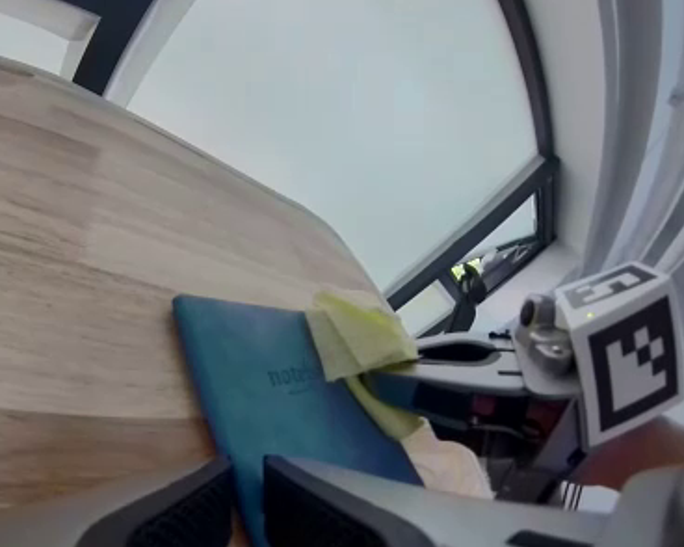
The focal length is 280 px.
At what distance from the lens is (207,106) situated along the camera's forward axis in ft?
2.14

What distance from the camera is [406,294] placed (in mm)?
1661

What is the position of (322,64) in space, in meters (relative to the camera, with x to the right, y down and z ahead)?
(-0.017, -0.585, 0.731)

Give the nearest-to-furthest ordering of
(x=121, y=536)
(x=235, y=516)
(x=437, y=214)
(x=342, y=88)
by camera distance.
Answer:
(x=121, y=536)
(x=235, y=516)
(x=342, y=88)
(x=437, y=214)

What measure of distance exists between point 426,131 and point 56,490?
1250 millimetres

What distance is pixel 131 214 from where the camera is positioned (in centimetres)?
15.3

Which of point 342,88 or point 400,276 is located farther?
point 400,276

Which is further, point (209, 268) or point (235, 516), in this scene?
point (209, 268)

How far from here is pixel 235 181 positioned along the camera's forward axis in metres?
0.38

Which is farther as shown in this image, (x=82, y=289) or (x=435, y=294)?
(x=435, y=294)

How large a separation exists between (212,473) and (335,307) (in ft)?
0.44

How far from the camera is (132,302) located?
10.9 centimetres

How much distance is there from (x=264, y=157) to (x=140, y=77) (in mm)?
418

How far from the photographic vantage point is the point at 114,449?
0.199ft

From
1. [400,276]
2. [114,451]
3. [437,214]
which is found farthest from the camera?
[400,276]

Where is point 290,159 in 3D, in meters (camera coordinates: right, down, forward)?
(-0.147, -0.370, 0.886)

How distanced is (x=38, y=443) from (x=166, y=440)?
0.05 metres

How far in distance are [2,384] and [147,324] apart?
2.73 inches

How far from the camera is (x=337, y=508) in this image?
0.197ft

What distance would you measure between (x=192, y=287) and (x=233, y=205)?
0.17m

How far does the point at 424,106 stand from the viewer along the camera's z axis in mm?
986

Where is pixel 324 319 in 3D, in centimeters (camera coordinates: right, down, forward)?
(-1.1, 3.1, 19.6)

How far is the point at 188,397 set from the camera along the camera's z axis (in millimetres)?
100
